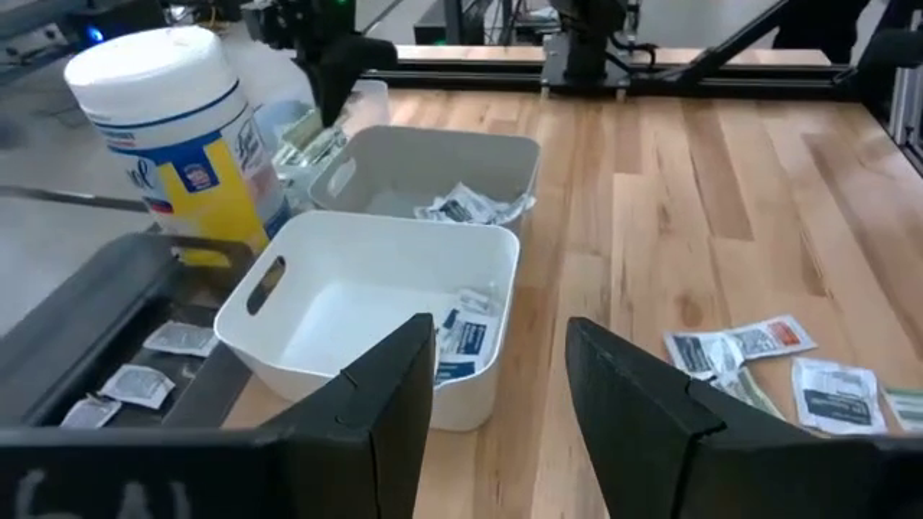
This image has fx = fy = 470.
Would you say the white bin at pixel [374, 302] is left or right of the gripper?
left
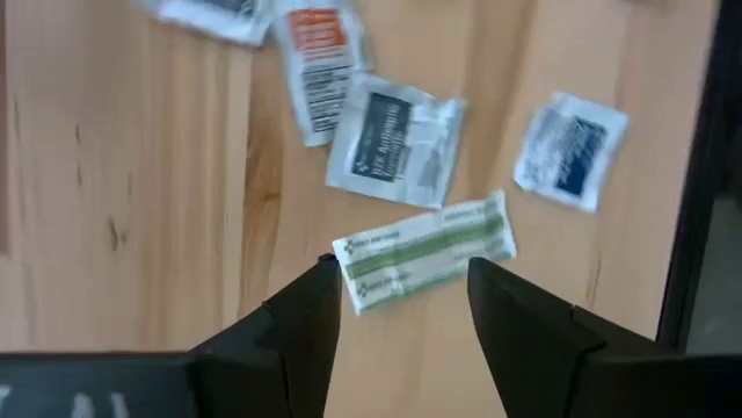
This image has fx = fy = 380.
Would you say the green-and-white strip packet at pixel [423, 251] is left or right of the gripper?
right
